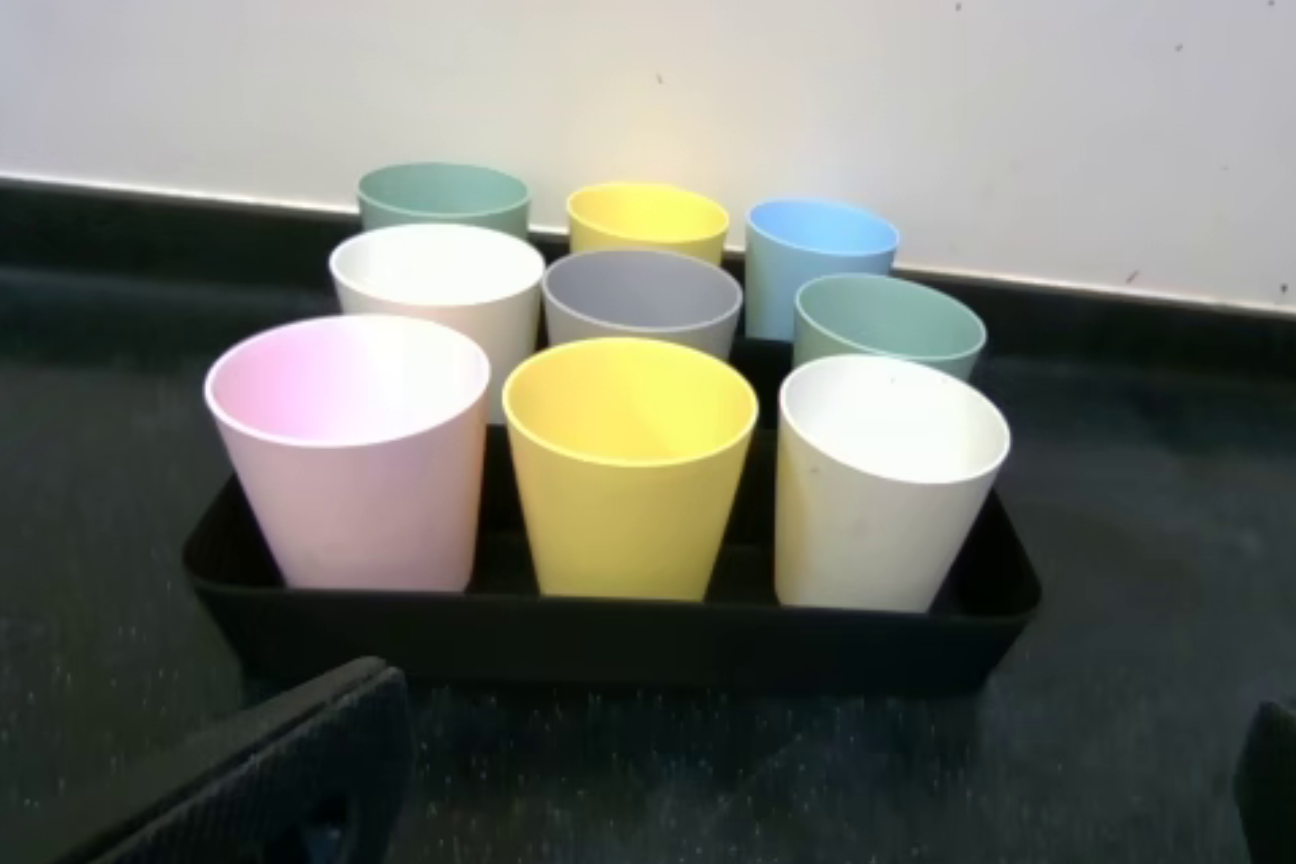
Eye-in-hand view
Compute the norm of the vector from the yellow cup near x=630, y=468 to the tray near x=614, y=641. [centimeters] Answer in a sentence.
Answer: Measured in 3D, the distance from the yellow cup near x=630, y=468 to the tray near x=614, y=641 is 6.5 cm.
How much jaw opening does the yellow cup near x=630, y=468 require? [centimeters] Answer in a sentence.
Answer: Width-wise, the yellow cup near x=630, y=468 comes in at 6.8 cm.
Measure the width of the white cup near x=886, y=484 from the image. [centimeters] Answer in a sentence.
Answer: Side to side, the width of the white cup near x=886, y=484 is about 6.8 cm.
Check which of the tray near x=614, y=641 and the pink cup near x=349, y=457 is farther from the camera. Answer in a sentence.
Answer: Comparing the tray near x=614, y=641 with the pink cup near x=349, y=457, the object at greater depth is the tray.
